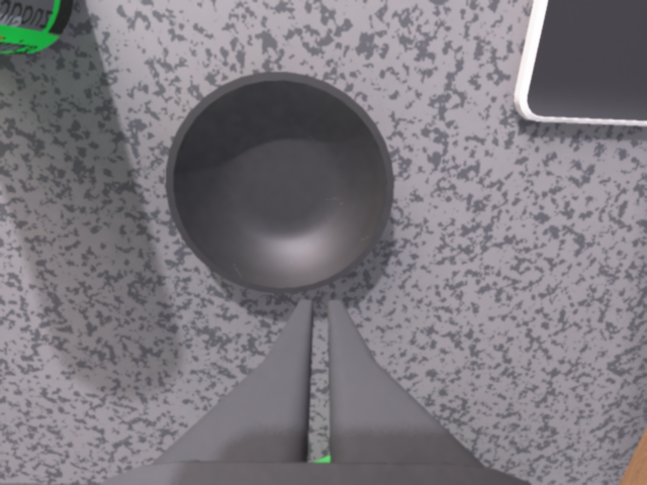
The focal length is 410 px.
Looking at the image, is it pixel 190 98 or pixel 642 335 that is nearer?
pixel 190 98

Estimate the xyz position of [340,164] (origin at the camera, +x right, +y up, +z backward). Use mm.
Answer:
(7, 35, -181)

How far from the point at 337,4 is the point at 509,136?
0.313 ft

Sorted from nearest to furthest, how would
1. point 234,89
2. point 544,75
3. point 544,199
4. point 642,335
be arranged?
point 234,89 < point 544,75 < point 544,199 < point 642,335

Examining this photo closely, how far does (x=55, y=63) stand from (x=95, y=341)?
0.135 metres

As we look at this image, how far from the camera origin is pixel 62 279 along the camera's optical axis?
0.200 metres

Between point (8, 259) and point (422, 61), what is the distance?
0.694 ft

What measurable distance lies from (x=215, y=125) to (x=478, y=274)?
0.148 metres

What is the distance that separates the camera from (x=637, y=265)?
216 millimetres

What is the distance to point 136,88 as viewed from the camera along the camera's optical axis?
0.555 feet

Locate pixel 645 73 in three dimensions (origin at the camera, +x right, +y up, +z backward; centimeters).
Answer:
(13.6, 7.1, -17.1)

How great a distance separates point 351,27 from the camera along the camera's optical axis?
0.542ft

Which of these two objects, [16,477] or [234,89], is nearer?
[234,89]

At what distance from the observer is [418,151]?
0.186m

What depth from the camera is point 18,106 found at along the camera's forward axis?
0.169 m

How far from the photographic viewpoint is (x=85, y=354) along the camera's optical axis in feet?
0.711

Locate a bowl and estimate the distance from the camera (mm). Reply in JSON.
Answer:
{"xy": [279, 182], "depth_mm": 184}

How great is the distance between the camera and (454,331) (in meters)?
0.225
